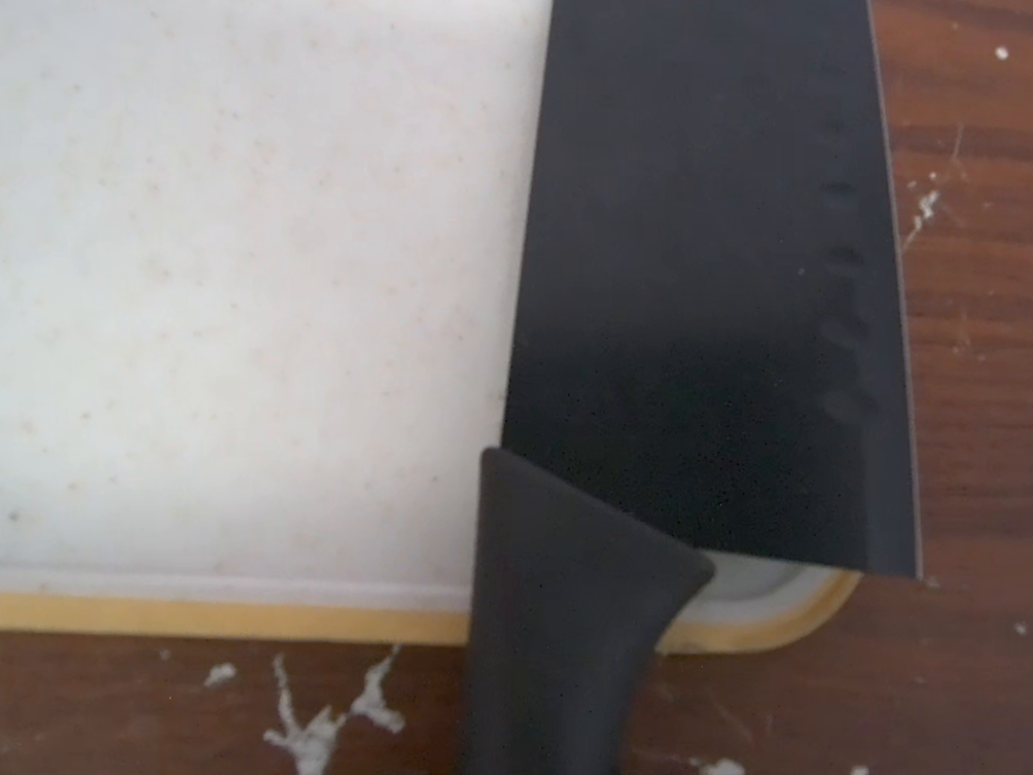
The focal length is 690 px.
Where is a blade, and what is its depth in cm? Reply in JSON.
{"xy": [709, 395], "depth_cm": 11.5}
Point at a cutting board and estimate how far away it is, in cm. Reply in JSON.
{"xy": [16, 108], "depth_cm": 12.2}
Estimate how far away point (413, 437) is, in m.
0.12
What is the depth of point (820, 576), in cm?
11.8
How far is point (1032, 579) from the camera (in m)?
0.12
